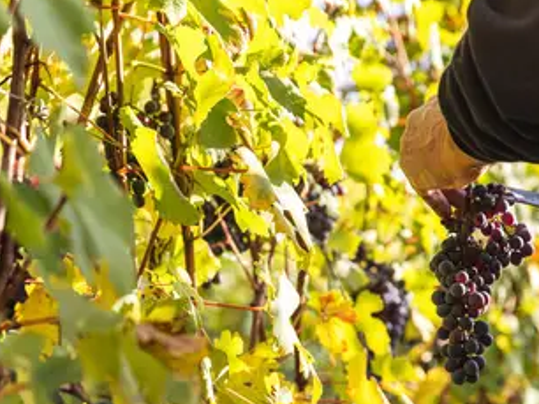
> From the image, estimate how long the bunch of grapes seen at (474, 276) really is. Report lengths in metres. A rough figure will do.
0.2 metres
